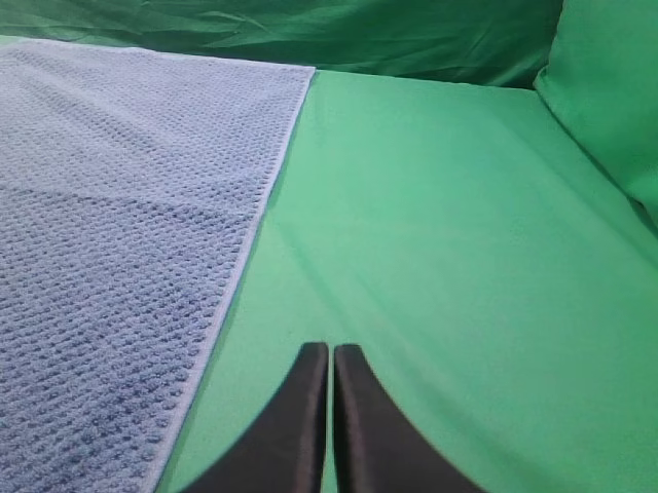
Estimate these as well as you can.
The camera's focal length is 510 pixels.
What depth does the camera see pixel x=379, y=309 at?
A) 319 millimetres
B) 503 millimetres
A

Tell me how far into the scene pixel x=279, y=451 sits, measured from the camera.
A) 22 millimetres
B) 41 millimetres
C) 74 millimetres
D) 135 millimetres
C

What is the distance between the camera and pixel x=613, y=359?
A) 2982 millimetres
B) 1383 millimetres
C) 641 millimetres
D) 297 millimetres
D

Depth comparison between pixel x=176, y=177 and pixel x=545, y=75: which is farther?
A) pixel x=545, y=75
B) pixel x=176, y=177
A

